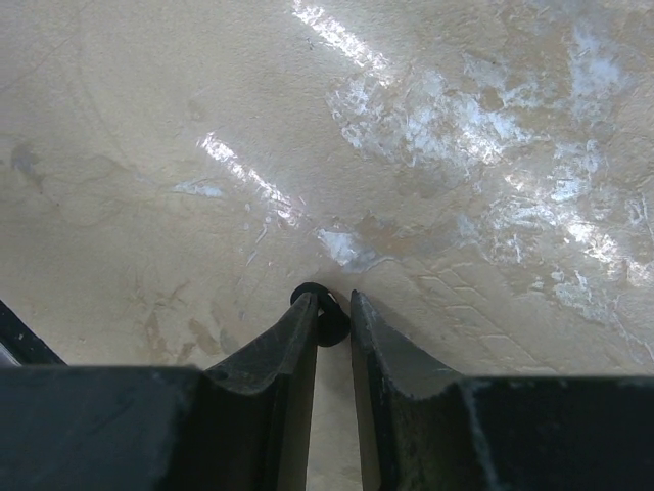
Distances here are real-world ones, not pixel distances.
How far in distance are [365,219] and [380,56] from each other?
5.9cm

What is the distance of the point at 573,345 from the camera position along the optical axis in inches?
5.57

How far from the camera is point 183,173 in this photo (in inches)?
6.68

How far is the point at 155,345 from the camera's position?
0.185 metres

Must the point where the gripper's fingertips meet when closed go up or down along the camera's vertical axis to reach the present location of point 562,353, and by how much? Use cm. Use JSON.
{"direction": "down", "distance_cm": 1.9}

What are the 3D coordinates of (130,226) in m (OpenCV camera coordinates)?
(-0.092, -0.011, 0.180)

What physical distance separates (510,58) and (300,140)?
0.258 feet

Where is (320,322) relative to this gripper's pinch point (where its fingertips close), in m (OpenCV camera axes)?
(-0.004, 0.010, 0.010)

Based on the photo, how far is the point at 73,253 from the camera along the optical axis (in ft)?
0.622

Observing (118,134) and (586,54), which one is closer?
(586,54)

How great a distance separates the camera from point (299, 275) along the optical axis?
16.3cm

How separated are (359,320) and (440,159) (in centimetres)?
6.9

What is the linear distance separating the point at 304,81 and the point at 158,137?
0.222ft

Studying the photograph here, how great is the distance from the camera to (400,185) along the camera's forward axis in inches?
5.85

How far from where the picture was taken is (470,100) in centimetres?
13.9

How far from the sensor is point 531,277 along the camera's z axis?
142 mm

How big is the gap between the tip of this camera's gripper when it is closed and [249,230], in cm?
4.6

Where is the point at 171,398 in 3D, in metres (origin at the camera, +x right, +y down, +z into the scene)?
(-0.013, 0.012, 0.032)

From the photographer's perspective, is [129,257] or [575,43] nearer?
[575,43]

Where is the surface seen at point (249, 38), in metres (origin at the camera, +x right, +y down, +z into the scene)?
(-0.033, -0.083, 0.155)

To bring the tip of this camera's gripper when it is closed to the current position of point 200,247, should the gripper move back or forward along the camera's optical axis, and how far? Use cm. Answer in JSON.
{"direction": "forward", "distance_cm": 2.3}

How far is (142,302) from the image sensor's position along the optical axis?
18.4 cm

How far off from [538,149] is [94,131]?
18.2cm

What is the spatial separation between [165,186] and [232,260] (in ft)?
0.144
